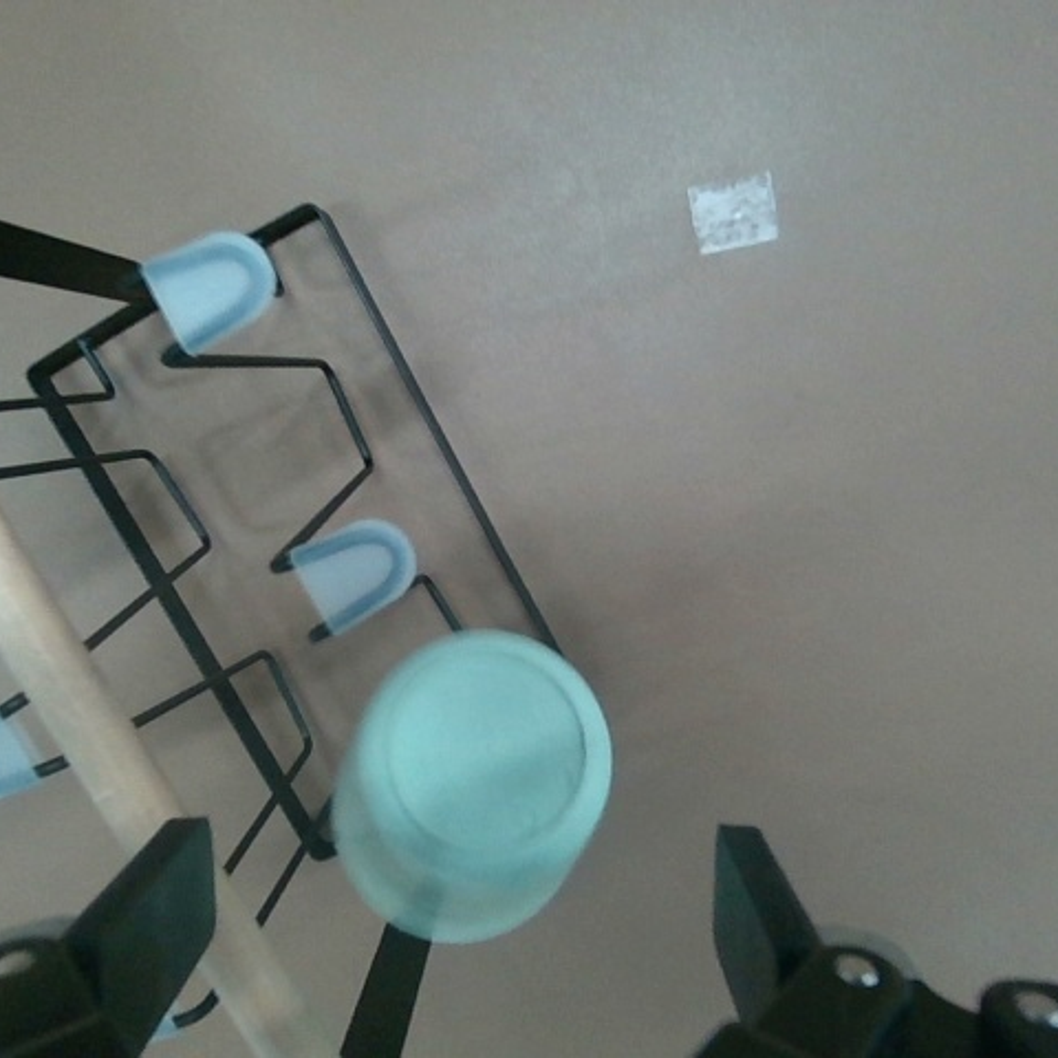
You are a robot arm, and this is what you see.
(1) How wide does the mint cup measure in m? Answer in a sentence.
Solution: To fit around the mint cup, the fingers should spread 0.063 m.
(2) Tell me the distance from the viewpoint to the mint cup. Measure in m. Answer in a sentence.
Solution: The distance from the camera to the mint cup comes out to 0.209 m.
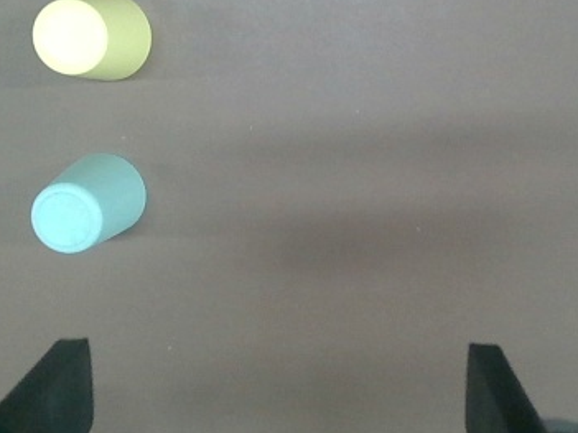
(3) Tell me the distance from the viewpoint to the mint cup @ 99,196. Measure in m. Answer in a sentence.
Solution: The distance from the camera to the mint cup @ 99,196 comes out to 0.499 m.
